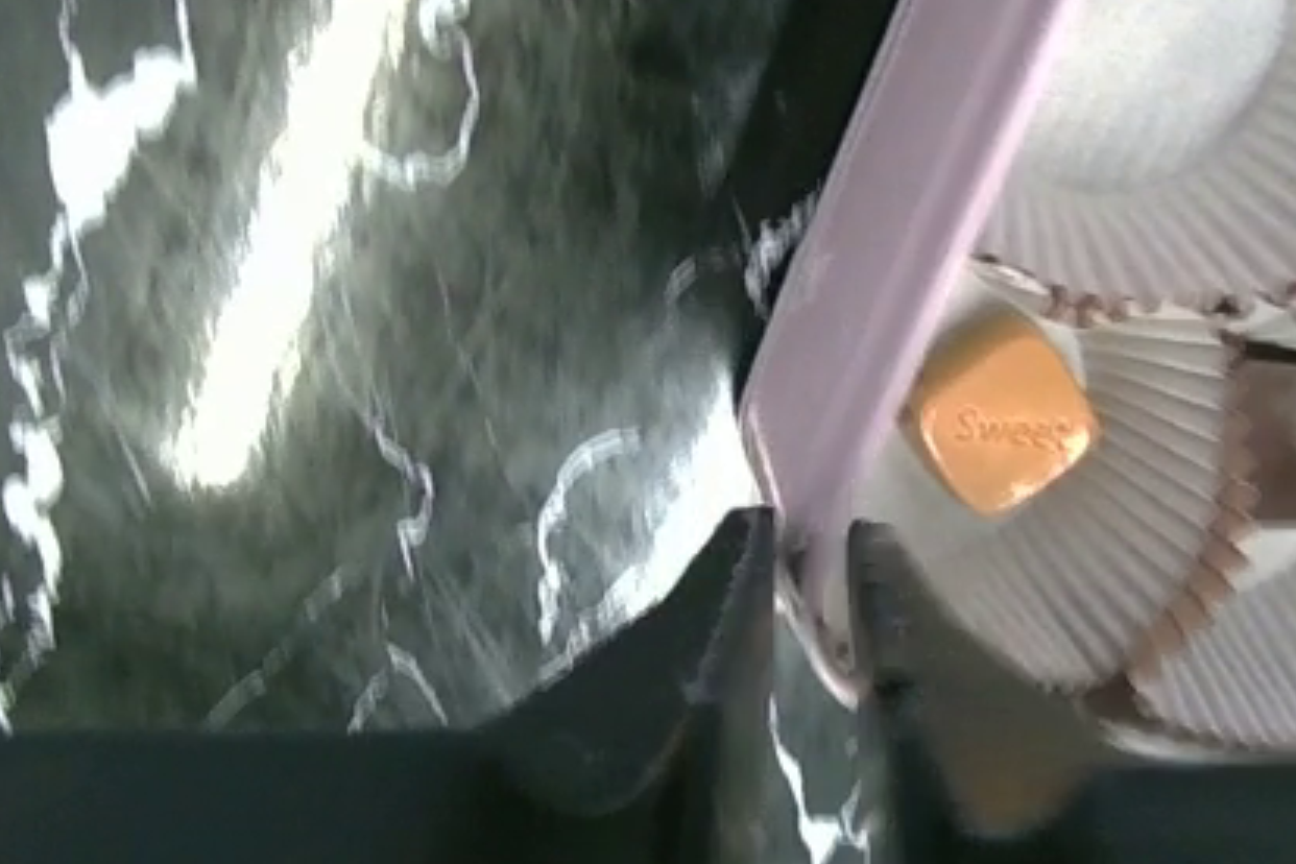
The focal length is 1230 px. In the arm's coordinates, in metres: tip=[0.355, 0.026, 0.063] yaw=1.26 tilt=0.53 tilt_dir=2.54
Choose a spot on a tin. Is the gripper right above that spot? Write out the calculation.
Tin: at (987, 51)
Going straight down, the gripper lands at: (812, 548)
Offset right in the picture ≈ 0.019 m
Offset up in the picture ≈ 0.059 m
Picture right, in the arm's axes = (cos(yaw), sin(yaw)) = (cos(1.26), sin(1.26)) = (0.306, 0.952)
Picture up, in the arm's axes = (-sin(yaw), cos(yaw)) = (-0.952, 0.306)
Move = offset right * picture right + offset up * picture up = 0.019 * (0.306, 0.952) + 0.059 * (-0.952, 0.306) = (-0.050, 0.036) m
New position = tip + move = (0.355, 0.026) + (-0.050, 0.036) = (0.305, 0.062) m
Distance to move = sqrt((-0.050)^2 + 0.036^2) = 0.062 m
Lined up (within 0.02 m)? 0.062 >= 0.02, so no
